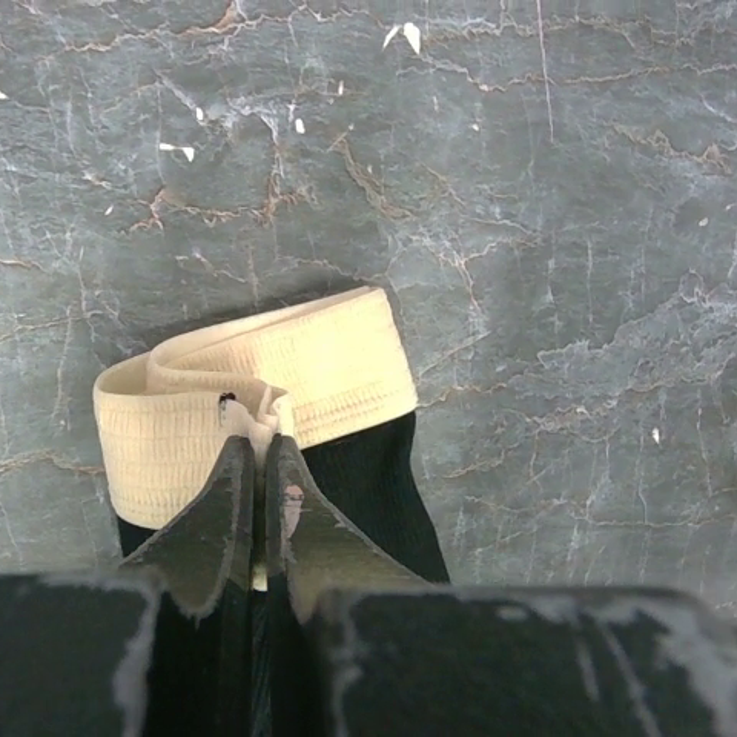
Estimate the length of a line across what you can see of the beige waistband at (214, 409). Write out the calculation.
Physical size ≈ 8.3 cm
Edge pixels: (104, 460), (394, 327)
Size in pixels = √((394 − 104)² + (460 − 327)²) = 319 px
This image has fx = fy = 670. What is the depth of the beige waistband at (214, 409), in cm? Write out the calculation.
Depth = focal length × physical size / size in pixels = 670 × 8.3 / 319 = 17.4 cm
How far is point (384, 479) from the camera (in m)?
0.197
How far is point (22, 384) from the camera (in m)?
0.170
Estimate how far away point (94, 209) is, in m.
0.168
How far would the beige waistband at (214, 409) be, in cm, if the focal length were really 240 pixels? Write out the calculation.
Depth = focal length × physical size / size in pixels = 240 × 8.3 / 319 = 6.2 cm
